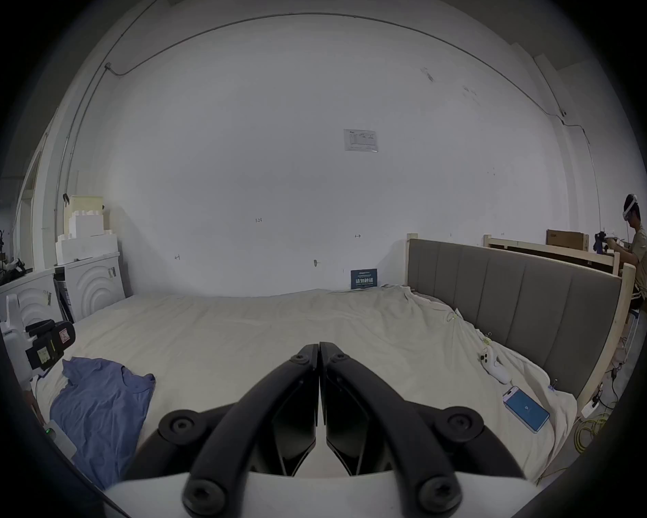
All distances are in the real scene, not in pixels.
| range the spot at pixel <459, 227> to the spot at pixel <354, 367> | 159.2 cm |
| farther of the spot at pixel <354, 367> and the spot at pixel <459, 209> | the spot at pixel <459, 209> |
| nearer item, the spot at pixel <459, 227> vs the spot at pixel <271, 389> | the spot at pixel <271, 389> |
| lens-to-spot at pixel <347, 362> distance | 8.0 cm |
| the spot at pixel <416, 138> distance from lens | 113.0 cm |
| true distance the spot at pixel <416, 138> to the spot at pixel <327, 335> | 140.1 cm |
